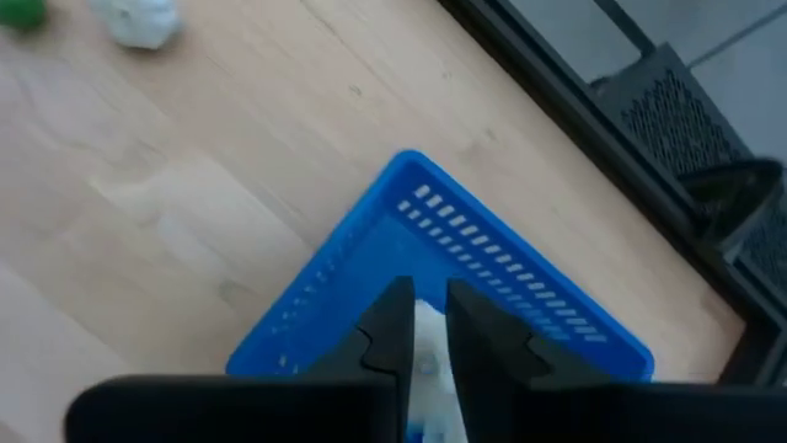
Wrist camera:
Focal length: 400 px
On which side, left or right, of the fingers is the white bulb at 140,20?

Left.

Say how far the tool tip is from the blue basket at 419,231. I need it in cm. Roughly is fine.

10 centimetres.

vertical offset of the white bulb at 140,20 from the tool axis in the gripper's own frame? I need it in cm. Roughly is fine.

Up by 8 centimetres.

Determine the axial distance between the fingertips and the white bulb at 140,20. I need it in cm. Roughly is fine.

10 centimetres.

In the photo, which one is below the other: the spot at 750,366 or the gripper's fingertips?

The spot at 750,366.

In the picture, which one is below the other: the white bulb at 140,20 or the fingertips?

The fingertips.

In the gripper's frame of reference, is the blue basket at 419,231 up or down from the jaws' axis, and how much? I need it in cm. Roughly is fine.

Down by 2 centimetres.

